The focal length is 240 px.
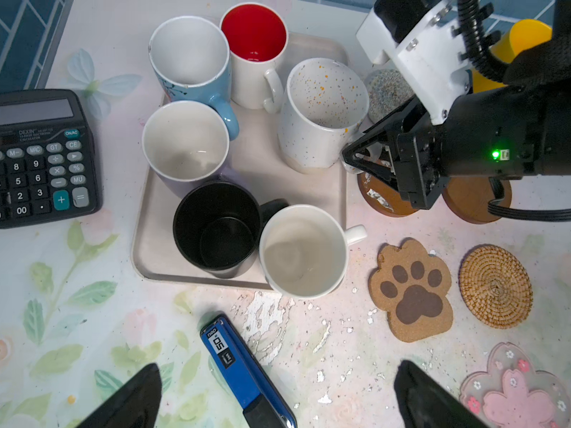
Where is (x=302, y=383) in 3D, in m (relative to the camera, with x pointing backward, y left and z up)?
(-0.279, -0.021, -0.192)

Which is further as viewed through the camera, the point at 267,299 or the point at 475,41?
the point at 267,299

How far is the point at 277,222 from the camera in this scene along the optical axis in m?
0.236

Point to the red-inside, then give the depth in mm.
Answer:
(255,33), 346 mm

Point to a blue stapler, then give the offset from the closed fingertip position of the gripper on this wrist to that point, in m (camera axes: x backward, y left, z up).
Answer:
[240, 366], offset (-0.147, 0.043, -0.090)

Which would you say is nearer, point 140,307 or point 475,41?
point 475,41

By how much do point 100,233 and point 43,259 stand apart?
0.068 metres

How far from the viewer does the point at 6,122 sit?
0.942 feet

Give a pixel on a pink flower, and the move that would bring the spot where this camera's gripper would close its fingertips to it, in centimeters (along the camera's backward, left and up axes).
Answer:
[515,392], offset (-22.1, -30.7, -16.2)

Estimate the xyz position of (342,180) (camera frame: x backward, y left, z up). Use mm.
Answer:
(-361, -83, 44)

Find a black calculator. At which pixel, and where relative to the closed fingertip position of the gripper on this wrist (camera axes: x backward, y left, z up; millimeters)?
[32,155], offset (-199, 305, 125)

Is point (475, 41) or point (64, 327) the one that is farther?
point (64, 327)

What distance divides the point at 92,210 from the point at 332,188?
12.37 inches

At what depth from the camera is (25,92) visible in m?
0.285

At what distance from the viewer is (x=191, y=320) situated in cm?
28.1

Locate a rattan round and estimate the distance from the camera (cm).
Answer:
(496, 285), 34.6 cm

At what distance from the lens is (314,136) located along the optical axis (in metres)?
0.261

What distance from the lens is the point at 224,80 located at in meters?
0.266

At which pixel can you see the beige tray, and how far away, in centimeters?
[262, 163], 35.0 centimeters

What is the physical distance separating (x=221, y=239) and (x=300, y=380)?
189mm

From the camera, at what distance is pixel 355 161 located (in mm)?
263

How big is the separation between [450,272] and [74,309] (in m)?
0.493

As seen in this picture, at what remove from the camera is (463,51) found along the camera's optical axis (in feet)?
0.572
